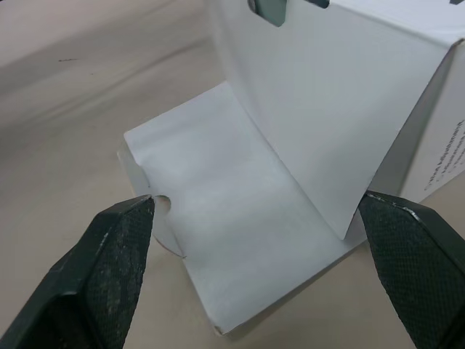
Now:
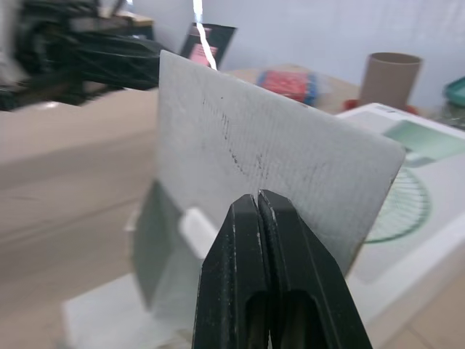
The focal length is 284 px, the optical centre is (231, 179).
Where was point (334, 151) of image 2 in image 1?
moved
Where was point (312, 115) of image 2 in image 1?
moved
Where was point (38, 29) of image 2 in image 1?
out of view
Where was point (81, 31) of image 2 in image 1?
out of view
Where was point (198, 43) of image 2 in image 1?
out of view
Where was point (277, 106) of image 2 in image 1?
moved
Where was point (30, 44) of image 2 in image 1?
out of view
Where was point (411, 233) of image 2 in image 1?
out of view
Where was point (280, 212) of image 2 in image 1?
on the gripper
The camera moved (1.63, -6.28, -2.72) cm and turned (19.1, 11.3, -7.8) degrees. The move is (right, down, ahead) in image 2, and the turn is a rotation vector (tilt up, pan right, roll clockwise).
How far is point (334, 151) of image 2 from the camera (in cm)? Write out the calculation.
Same point in image 1: it moved, so can't triangulate
Depth by eye ≈ 8.0 cm
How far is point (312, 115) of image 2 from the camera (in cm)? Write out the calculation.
Same point in image 1: it moved, so can't triangulate
Depth by eye ≈ 8.6 cm
